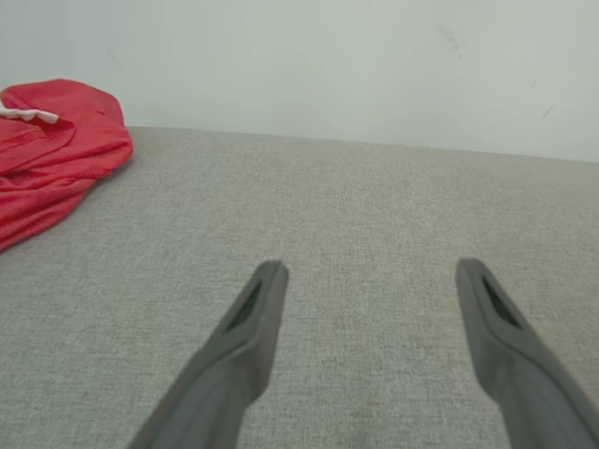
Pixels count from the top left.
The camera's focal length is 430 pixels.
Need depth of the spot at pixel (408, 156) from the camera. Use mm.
about 373 millimetres
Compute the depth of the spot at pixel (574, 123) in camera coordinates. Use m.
about 0.564 metres
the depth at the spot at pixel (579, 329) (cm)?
about 20.6 centimetres
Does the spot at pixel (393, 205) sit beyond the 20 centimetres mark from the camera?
yes
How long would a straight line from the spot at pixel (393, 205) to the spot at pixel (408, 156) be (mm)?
about 93 millimetres
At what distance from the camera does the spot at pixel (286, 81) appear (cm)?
about 57.1 centimetres
